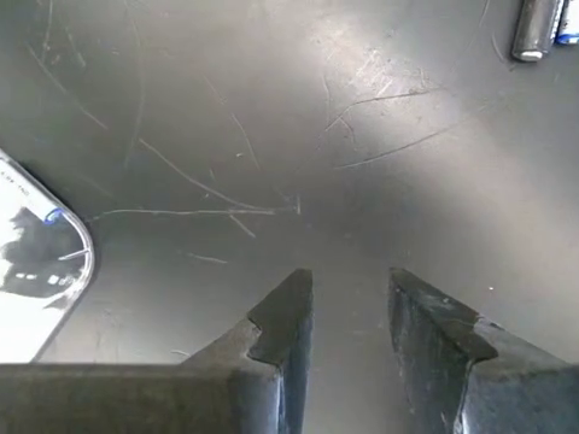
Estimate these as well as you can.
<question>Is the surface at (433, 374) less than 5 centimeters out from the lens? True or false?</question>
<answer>false</answer>
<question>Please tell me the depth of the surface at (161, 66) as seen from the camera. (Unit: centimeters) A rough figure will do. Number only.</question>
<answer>20</answer>
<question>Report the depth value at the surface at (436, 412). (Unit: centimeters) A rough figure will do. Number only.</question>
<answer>7</answer>
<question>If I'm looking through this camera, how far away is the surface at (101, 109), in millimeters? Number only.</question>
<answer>211</answer>
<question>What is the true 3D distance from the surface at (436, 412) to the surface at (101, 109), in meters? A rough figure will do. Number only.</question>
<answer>0.21</answer>
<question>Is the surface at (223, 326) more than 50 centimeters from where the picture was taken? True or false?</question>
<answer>false</answer>
